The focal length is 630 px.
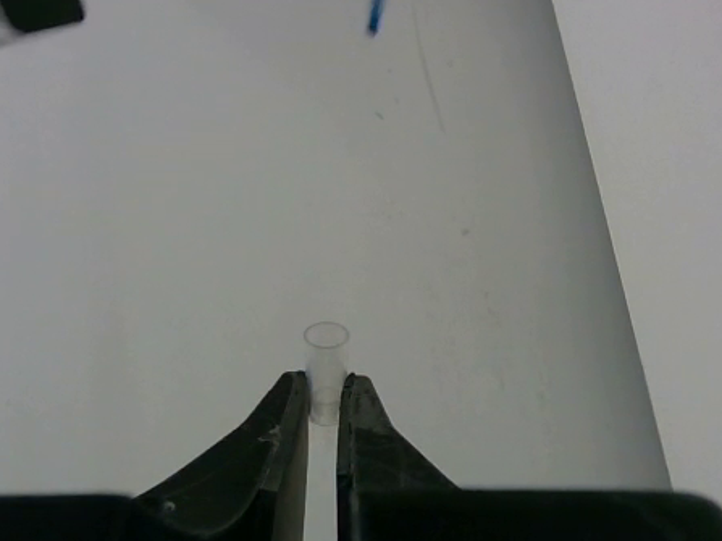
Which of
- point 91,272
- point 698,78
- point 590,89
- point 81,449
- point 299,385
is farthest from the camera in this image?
point 91,272

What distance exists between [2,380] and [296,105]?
1.629 feet

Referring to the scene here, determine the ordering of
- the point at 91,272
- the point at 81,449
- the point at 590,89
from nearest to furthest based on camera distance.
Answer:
the point at 590,89 < the point at 81,449 < the point at 91,272

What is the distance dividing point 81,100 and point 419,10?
17.95 inches

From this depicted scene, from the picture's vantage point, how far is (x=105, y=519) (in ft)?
0.118

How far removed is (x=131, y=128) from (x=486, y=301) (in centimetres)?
50.2

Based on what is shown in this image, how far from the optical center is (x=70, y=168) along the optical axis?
2.679ft

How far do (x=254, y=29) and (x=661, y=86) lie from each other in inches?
21.12

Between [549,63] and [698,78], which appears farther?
[549,63]

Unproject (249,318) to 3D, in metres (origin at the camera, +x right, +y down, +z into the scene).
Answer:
(-0.132, 0.057, 0.741)

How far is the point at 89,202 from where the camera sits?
80.0cm

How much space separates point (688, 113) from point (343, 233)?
1.302 ft

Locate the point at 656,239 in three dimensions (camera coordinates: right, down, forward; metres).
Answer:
(0.254, -0.026, 0.548)

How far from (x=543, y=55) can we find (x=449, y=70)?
114 mm

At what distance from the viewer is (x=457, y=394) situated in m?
0.694

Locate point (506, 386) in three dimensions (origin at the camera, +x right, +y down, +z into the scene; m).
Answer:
(0.160, 0.128, 0.691)

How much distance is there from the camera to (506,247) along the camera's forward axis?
28.84 inches

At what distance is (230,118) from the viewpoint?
816 millimetres

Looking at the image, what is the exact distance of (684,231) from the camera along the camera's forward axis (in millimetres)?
497

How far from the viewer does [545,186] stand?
0.747 metres

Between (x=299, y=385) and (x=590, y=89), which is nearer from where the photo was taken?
(x=299, y=385)

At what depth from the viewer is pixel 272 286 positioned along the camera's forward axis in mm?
750

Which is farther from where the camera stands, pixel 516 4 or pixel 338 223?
pixel 516 4
